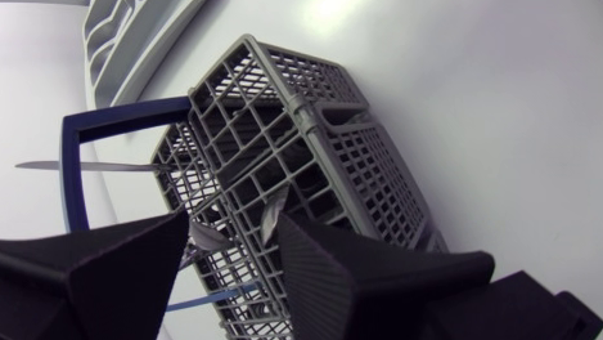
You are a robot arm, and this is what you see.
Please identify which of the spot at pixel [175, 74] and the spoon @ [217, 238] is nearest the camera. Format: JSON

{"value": "spoon @ [217, 238]"}

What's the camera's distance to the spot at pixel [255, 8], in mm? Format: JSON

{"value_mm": 279}

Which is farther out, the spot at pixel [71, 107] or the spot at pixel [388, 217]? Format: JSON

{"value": "spot at pixel [71, 107]"}

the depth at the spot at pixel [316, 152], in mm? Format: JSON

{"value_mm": 134}

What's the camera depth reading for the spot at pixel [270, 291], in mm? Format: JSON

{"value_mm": 165}

